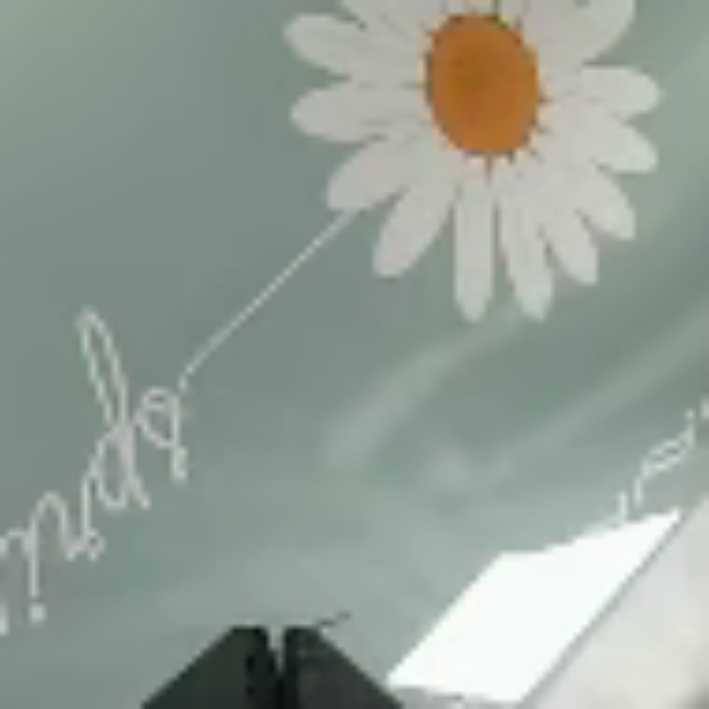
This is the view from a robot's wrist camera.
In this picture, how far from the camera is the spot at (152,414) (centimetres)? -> 40.8 cm
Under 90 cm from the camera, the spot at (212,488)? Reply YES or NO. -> YES
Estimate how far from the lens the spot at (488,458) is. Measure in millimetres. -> 462 mm
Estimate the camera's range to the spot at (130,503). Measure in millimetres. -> 403 mm
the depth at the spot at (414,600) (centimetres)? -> 44.5 cm
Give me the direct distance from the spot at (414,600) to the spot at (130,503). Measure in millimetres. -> 83 mm
